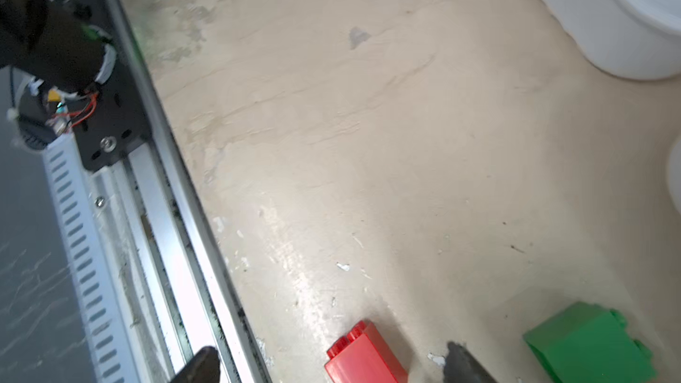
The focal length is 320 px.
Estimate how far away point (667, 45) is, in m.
0.155
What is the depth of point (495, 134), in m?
0.220
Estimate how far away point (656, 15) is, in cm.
14.6
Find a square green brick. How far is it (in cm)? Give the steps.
Pixel: (597, 363)
Endpoints: (553, 380), (625, 331)
Size in pixels = sqrt((625 - 553)**2 + (380 - 331)**2) = 87 px
Real size ~ 4.2 cm
Distance from the camera = focal length * real size / size in pixels = 320 * 4.2 / 87 = 15.4 cm
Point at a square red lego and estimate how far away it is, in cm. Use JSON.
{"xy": [364, 369], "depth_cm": 18.6}
